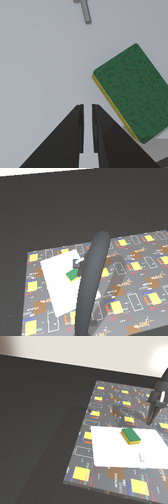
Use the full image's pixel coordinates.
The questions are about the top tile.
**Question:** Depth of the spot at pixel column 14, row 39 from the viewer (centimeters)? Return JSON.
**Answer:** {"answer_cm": 23.4}

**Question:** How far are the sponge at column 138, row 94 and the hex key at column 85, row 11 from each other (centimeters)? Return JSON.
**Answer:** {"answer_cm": 13.7}

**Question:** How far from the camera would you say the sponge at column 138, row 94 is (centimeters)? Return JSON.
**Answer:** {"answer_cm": 19.2}

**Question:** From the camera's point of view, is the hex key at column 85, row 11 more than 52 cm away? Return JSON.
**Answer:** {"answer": false}

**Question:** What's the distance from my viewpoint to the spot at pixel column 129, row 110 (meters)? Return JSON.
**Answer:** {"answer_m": 0.189}

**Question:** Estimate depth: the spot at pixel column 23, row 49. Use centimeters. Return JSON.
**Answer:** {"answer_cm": 23.2}

